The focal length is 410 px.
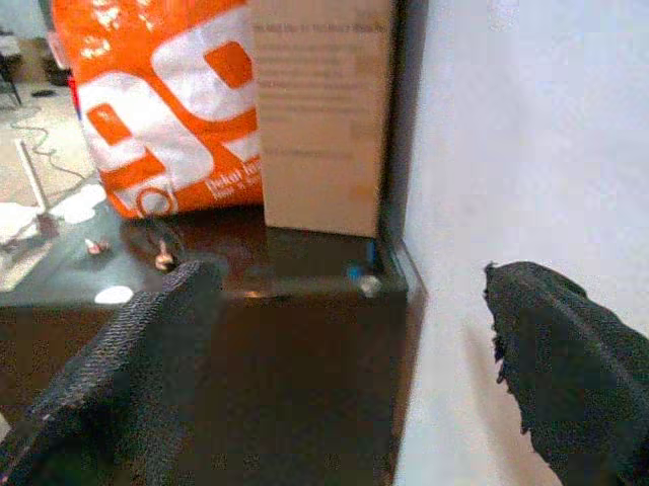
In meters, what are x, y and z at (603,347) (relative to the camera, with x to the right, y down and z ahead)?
(0.045, 0.017, 0.065)

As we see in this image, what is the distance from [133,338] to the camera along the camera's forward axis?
6.5 cm

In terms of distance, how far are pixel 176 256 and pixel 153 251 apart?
3.7 centimetres

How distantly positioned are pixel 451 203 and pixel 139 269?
0.384 metres

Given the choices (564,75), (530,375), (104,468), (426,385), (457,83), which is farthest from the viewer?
(426,385)

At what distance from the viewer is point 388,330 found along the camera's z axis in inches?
20.41

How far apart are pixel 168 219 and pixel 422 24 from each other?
449 mm

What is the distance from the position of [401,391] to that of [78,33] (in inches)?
26.43

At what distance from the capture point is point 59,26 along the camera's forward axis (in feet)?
1.793

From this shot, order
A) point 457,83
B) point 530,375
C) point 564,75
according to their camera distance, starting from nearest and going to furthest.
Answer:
point 530,375, point 564,75, point 457,83

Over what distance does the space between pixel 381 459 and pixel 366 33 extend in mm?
618

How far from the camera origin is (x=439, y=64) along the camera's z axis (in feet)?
1.374

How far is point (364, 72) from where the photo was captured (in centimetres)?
47.6

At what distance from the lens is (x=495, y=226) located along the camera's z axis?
0.326m

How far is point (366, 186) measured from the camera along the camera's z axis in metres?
0.544

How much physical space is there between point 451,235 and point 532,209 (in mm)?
140

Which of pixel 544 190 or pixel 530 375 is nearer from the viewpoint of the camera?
pixel 530 375

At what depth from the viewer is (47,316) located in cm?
46.8

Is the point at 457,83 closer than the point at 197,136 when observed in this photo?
Yes

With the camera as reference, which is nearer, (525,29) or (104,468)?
(104,468)

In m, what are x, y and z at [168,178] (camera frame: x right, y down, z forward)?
(-0.226, -0.089, 0.601)

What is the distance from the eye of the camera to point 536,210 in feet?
0.890

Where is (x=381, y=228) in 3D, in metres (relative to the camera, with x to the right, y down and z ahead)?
(0.086, -0.016, 0.598)
